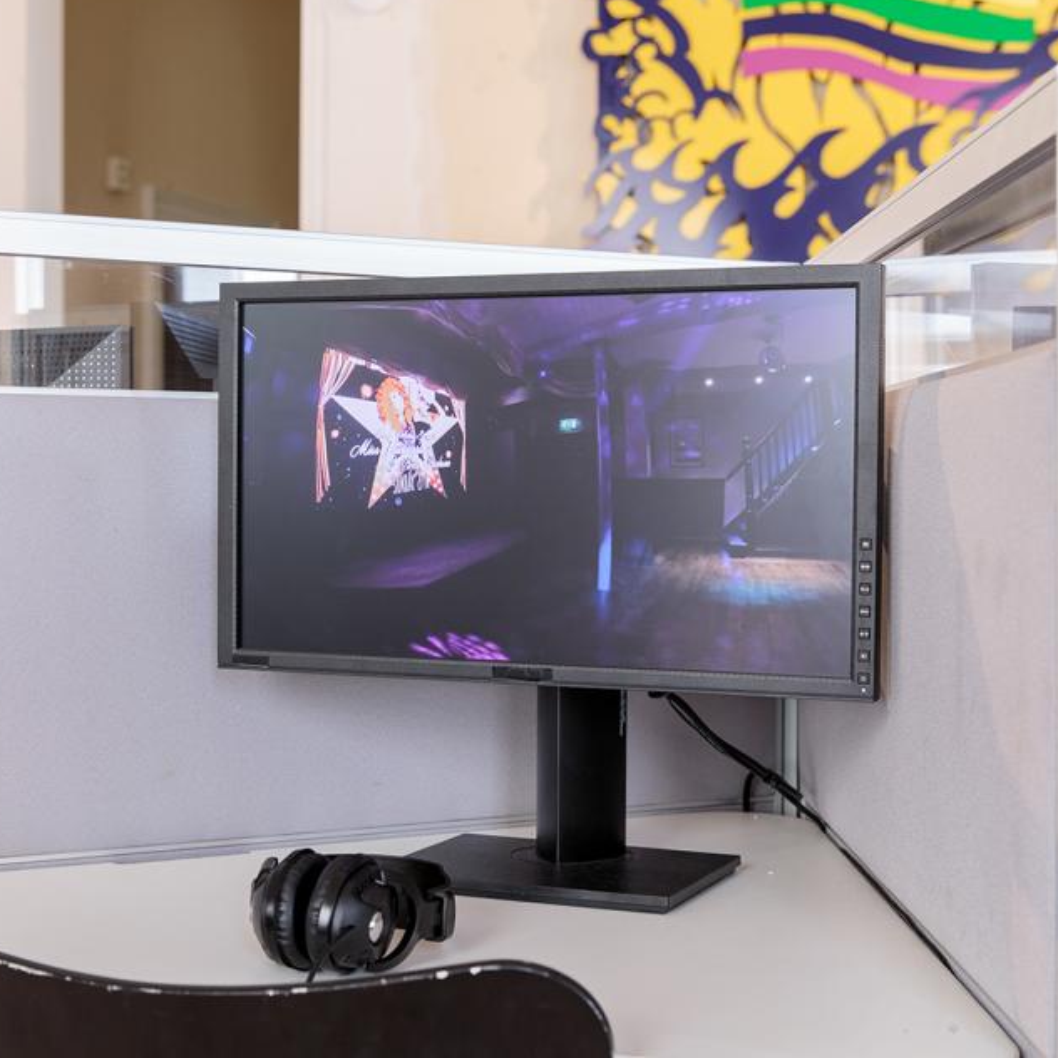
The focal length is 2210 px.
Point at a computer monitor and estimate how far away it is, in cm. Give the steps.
Pixel: (556, 506)
Opposite edges: (226, 484), (876, 521)
Apparent span = sqrt((876 - 226)^2 + (521 - 484)^2) = 651 px
Actual span: about 55.0 cm
Distance = focal length * actual span / apparent span = 2210 * 55.0 / 651 = 186.7 cm
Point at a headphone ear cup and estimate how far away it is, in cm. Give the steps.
Pixel: (287, 908)
Opposite edges: (277, 961), (297, 851)
Apparent span = sqrt((297 - 277)^2 + (961 - 851)^2) = 112 px
Actual span: about 8.1 cm
Distance = focal length * actual span / apparent span = 2210 * 8.1 / 112 = 159.8 cm
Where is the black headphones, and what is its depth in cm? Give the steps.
Pixel: (349, 909)
Opposite edges: (253, 913), (456, 906)
Apparent span = sqrt((456 - 253)^2 + (913 - 906)^2) = 203 px
Actual span: about 14.8 cm
Distance = focal length * actual span / apparent span = 2210 * 14.8 / 203 = 161.1 cm
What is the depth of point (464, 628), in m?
1.899
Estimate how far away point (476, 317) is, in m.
1.891
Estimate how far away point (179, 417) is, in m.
2.016
